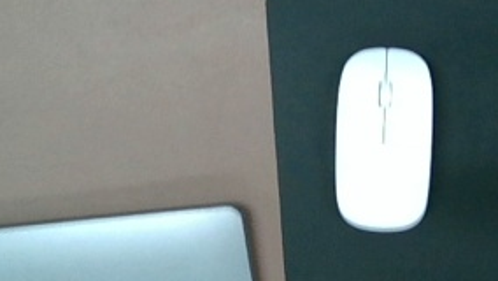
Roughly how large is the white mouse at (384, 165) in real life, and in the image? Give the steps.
Actual size ≈ 11.3 cm
Opposite edges: (384, 48), (384, 230)
Size in pixels = 230 - 48 = 182 px
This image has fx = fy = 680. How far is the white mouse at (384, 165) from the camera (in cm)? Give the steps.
Depth = focal length · actual size / size in pixels = 680 · 11.3 / 182 = 42.2 cm
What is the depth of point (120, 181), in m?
0.450
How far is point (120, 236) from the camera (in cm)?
44.8
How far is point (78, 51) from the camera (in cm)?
43.6
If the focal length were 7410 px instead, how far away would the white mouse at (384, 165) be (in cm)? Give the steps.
Depth = focal length · actual size / size in pixels = 7410 · 11.3 / 182 = 460.1 cm
